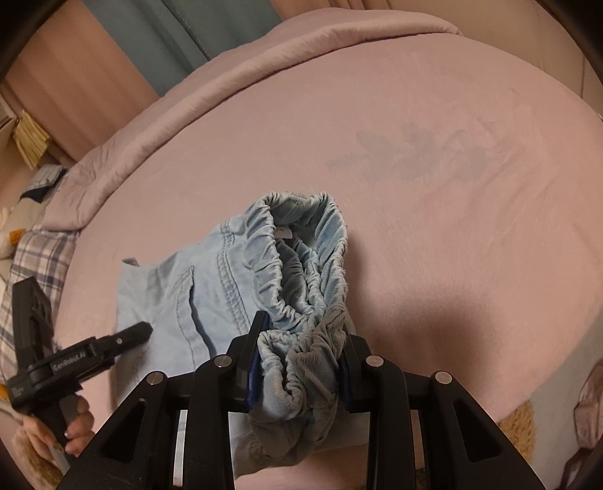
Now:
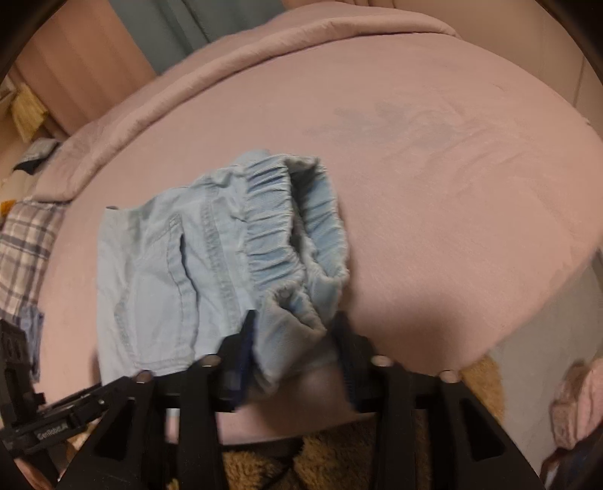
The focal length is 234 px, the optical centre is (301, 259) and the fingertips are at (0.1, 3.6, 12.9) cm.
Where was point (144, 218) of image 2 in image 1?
[165, 276]
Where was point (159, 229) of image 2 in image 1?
[175, 283]
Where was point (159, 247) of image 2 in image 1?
[172, 301]
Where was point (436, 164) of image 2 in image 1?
[478, 203]
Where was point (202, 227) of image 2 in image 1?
[220, 279]
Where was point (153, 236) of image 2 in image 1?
[171, 291]
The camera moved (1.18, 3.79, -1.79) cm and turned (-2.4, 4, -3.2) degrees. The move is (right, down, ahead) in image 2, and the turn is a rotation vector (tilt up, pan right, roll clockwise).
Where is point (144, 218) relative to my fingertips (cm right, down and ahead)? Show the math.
In image 1: (165, 276)
Lens distortion: too large to triangulate
Estimated depth ≈ 19.5 cm
Right of the camera ≈ -15.8 cm
Down from the camera ≈ -4.1 cm
Offset = (right, down, depth) - fingertips = (-15.8, -4.1, 19.5) - (0.1, 3.6, 12.9) = (-15.9, -7.7, 6.6) cm
Is that point where the fingertips would close? no
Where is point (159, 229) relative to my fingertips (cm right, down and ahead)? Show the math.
In image 1: (175, 283)
Lens distortion: too large to triangulate
Estimated depth ≈ 17.4 cm
Right of the camera ≈ -12.3 cm
Down from the camera ≈ -2.6 cm
Offset = (right, down, depth) - fingertips = (-12.3, -2.6, 17.4) - (0.1, 3.6, 12.9) = (-12.4, -6.2, 4.5) cm
Is that point where the fingertips would close? no
